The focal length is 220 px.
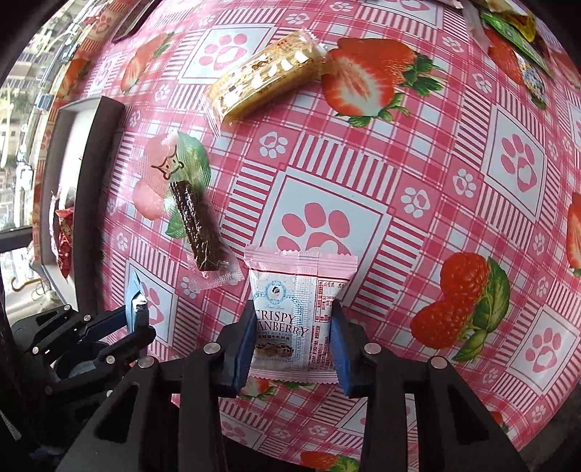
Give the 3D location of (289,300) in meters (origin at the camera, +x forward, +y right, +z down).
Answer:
(0.103, -0.001, 0.024)

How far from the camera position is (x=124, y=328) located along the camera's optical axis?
16.7 centimetres

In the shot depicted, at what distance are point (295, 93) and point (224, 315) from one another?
14.0 centimetres

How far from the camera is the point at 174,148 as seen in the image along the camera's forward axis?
4.83 inches

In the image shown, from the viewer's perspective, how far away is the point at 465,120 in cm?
8.1

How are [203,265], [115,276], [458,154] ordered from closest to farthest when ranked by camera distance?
[458,154], [203,265], [115,276]

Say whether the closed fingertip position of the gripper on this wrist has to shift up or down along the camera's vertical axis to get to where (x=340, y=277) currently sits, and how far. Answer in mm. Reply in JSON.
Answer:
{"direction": "up", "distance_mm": 23}

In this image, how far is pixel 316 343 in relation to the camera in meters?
0.105

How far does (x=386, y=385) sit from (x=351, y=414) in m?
0.108

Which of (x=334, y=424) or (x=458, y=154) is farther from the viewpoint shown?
(x=334, y=424)

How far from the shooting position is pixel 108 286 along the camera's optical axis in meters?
0.163

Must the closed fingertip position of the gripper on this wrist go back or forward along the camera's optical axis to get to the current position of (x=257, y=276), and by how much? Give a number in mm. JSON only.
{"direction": "back", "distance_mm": 27}

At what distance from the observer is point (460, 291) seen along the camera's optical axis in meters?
0.099

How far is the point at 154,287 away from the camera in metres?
0.145

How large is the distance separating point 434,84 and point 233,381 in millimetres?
171

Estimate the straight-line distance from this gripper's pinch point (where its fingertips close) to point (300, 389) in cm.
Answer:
6.1

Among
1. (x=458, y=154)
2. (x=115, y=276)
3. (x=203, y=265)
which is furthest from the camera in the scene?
(x=115, y=276)

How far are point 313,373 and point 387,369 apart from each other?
5.8 centimetres

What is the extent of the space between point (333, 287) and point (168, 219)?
0.113 m

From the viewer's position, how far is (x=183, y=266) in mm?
135

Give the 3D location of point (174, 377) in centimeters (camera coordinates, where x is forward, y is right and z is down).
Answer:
(6.3, -4.3, 4.7)

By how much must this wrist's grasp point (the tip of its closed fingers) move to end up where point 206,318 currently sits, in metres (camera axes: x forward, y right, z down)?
(0.009, -0.060, 0.011)

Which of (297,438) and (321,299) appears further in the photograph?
(297,438)

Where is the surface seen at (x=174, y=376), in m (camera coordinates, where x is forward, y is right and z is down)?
(0.064, -0.043, 0.047)

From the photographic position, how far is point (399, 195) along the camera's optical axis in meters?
0.100
